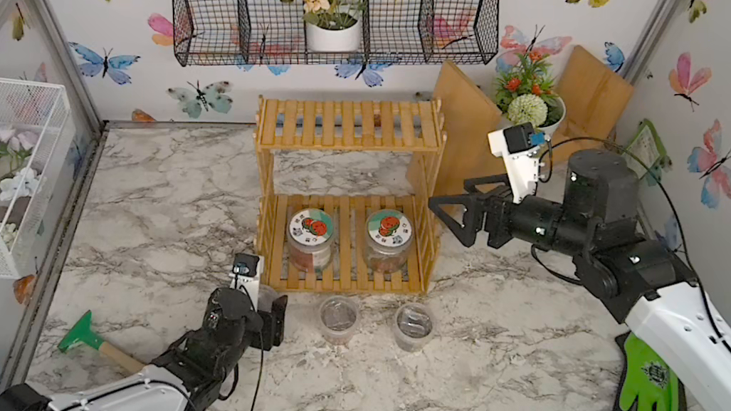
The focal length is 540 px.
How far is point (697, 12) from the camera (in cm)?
97.0
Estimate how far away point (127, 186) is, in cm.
113.5
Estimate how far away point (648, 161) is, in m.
1.11
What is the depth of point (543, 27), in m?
1.08
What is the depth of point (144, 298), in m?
0.96
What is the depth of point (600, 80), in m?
1.04
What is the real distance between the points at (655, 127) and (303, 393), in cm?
87.9
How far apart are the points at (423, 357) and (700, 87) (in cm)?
69.2
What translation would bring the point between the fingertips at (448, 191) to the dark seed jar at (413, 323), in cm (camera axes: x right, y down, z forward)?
-2.4, 21.7, 13.9
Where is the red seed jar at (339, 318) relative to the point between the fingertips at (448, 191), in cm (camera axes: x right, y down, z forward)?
-14.4, 21.1, 13.9
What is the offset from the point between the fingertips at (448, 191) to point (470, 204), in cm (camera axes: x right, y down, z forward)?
0.5, 1.1, -9.5
